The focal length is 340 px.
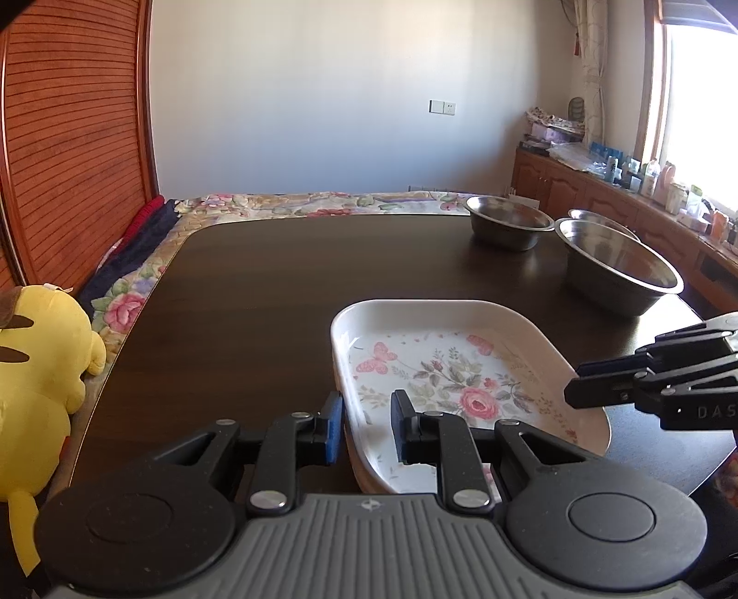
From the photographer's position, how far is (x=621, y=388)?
0.493 feet

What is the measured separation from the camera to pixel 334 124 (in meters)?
1.828

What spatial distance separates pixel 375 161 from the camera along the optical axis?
6.586ft

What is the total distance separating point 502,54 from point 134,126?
2.146 metres

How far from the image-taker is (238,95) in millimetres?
1609

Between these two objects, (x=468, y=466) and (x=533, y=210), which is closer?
(x=468, y=466)

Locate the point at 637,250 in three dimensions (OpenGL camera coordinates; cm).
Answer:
(35.3, 9.5, -35.0)

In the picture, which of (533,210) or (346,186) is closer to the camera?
(533,210)

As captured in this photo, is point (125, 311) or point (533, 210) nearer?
point (533, 210)

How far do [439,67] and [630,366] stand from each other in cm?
221.2

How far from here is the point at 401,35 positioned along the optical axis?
1.528m

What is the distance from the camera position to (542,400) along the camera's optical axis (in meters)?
0.197

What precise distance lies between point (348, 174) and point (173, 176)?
1158 mm

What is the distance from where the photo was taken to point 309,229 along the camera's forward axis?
16.91 inches

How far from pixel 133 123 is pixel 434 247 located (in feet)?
3.721

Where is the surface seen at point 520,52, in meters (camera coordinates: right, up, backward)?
(0.993, 1.805, -1.612)

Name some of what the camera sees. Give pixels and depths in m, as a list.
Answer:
- dark table (286,286): 0.317 m

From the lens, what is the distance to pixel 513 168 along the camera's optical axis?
2.129 meters
